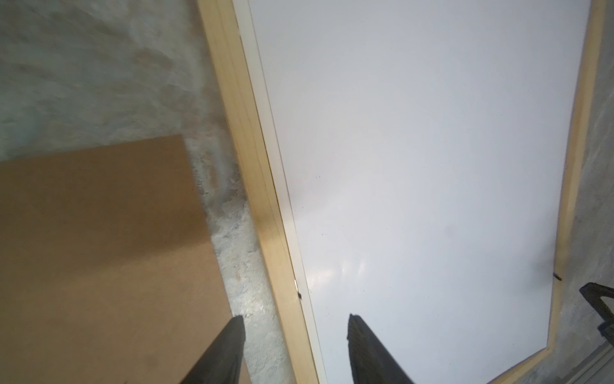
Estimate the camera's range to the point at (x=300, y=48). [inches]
4.8 in

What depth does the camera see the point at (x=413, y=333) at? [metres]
0.206 m

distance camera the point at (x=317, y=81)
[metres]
0.128 m

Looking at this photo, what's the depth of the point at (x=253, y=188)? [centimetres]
12.8 cm

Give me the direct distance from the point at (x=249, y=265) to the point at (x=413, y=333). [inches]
7.0 in

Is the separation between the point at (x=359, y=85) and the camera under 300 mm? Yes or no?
Yes

